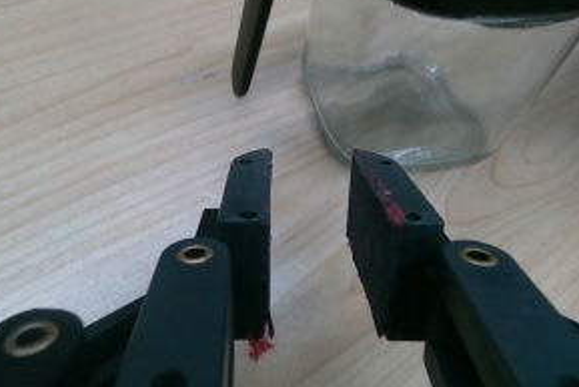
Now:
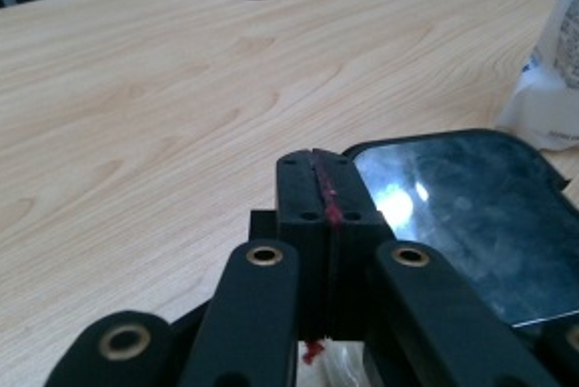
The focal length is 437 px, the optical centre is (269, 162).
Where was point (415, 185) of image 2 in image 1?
out of view
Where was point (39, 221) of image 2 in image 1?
out of view
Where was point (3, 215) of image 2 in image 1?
out of view
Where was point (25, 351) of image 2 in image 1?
[6, 86]
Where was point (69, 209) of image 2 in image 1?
out of view
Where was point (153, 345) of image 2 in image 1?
on the gripper
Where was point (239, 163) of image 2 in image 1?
out of view
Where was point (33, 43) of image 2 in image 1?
out of view
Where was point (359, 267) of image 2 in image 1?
on the gripper
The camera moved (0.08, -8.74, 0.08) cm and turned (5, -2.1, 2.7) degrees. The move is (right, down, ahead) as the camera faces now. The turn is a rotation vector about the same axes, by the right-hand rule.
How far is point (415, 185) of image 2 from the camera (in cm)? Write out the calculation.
Match in image 1: out of view, so can't triangulate
Depth ≈ 12.1 cm
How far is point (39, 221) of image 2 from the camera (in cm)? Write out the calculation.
Match in image 1: out of view, so can't triangulate
Depth ≈ 22.2 cm
